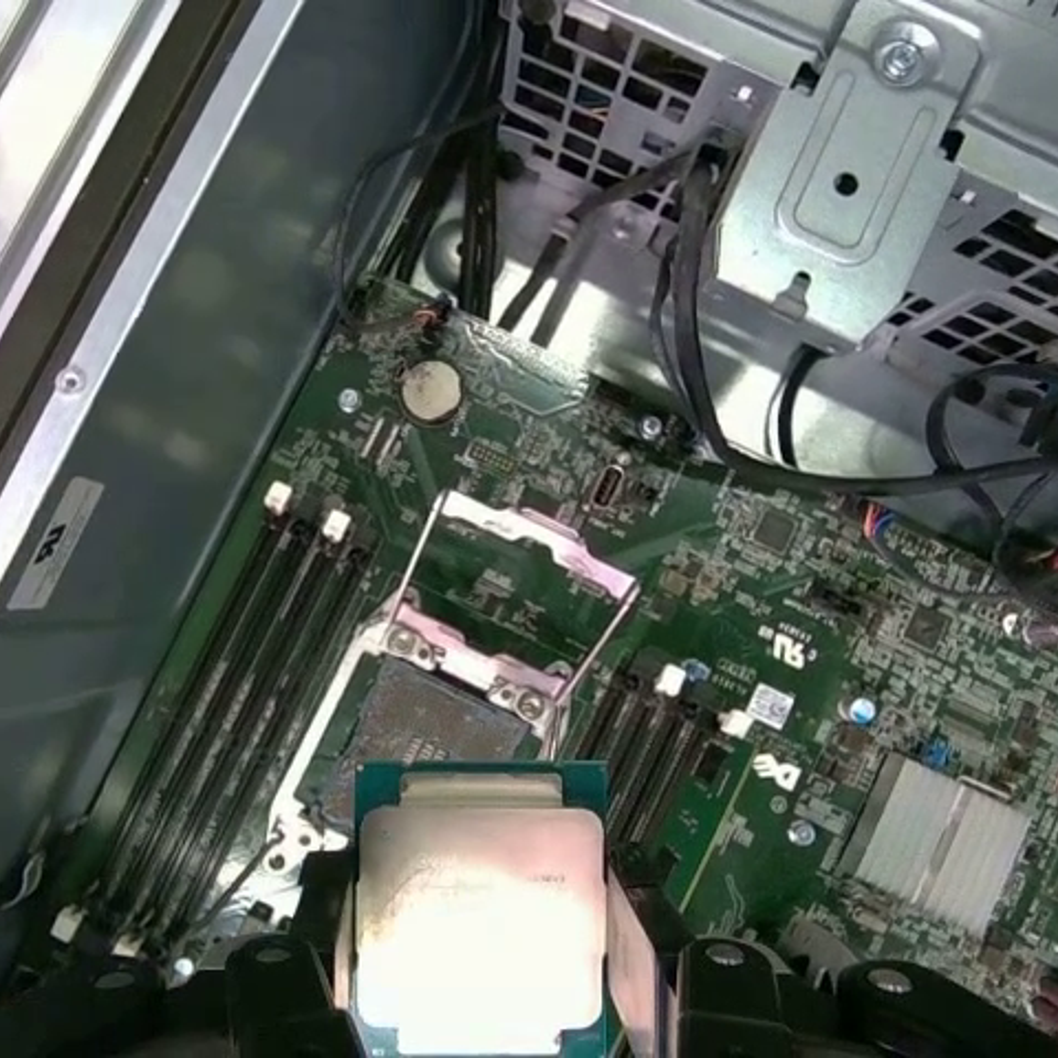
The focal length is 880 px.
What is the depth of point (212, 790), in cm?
28.3
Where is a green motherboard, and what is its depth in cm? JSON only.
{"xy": [783, 699], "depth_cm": 28.4}
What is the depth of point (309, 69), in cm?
17.6
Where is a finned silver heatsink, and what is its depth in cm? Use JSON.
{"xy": [935, 843], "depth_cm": 27.0}
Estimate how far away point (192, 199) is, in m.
0.146
